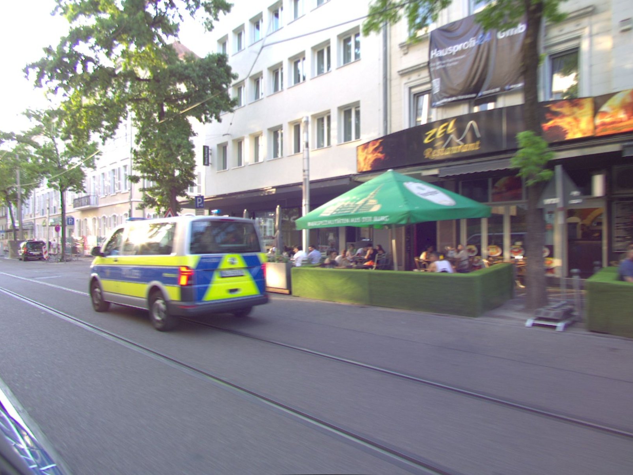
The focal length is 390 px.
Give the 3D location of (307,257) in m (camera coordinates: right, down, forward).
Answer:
(-0.28, 0.62, 12.65)

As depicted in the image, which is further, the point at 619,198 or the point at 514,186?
the point at 514,186

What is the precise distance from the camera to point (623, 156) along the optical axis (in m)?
9.64

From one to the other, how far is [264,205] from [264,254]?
48.0ft

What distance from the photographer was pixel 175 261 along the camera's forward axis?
20.9ft

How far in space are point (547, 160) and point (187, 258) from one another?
6.56 metres

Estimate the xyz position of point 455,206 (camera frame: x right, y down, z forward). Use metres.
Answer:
(3.46, -0.75, 9.68)

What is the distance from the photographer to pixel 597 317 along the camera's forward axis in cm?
704

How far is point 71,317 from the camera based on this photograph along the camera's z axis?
8.22 metres

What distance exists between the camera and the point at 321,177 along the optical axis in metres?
18.0

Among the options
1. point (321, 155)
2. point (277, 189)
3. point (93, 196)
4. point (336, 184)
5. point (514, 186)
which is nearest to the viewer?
point (514, 186)

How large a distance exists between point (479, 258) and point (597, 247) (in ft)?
14.3

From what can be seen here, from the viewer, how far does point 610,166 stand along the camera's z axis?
10.3m

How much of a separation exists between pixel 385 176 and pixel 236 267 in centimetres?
584

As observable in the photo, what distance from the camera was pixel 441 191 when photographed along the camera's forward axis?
1059 centimetres

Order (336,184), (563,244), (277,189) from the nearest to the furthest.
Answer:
1. (563,244)
2. (336,184)
3. (277,189)

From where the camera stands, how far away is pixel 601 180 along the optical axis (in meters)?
10.7

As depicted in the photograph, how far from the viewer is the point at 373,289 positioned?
9.47m

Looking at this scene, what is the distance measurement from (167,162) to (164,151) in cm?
54

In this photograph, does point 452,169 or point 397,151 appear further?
point 397,151

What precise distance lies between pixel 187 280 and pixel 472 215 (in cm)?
736

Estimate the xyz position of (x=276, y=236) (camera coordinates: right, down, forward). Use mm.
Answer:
(-718, -20, 7146)

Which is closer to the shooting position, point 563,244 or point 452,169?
point 563,244
